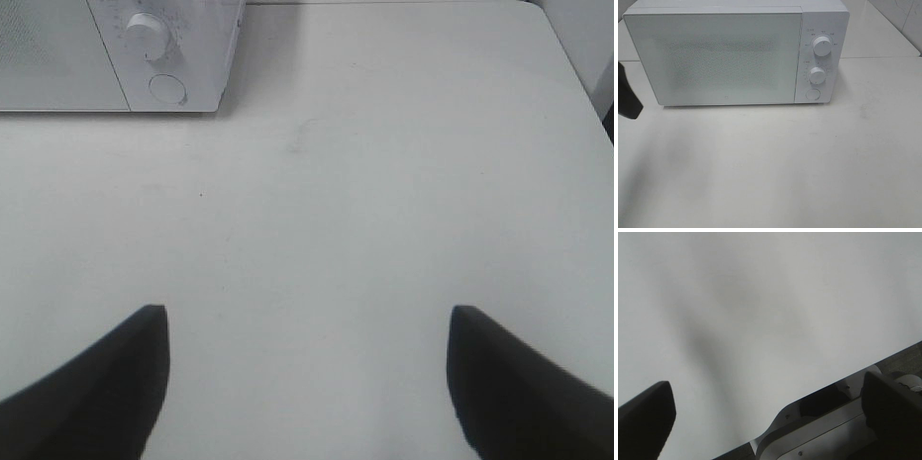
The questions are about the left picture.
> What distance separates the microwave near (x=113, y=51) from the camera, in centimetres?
It's roughly 46.0cm from the lens.
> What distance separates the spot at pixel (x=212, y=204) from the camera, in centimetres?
It's roughly 45.6cm from the lens.
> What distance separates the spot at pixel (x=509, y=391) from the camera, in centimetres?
It's roughly 9.3cm from the lens.
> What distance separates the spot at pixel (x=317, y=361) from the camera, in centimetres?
It's roughly 36.0cm from the lens.
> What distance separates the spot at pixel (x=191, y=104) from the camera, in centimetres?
It's roughly 50.6cm from the lens.
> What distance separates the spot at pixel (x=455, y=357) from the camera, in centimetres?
It's roughly 11.7cm from the lens.
